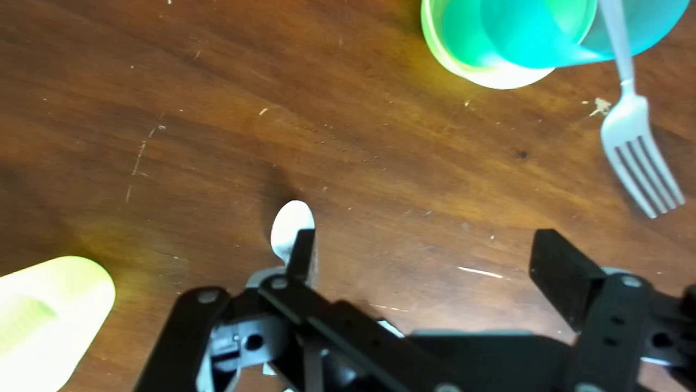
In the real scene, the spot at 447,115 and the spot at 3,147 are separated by 34 centimeters, point to point.
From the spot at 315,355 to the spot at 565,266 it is 9 centimeters.
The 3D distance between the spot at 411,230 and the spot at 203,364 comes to 28 centimeters.
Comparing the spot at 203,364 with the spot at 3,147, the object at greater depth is the spot at 3,147.
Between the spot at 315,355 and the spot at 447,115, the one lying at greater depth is the spot at 447,115.
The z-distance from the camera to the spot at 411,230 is 35 centimeters.
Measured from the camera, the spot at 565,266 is 14 centimeters away.
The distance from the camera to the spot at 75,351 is 25 centimeters.
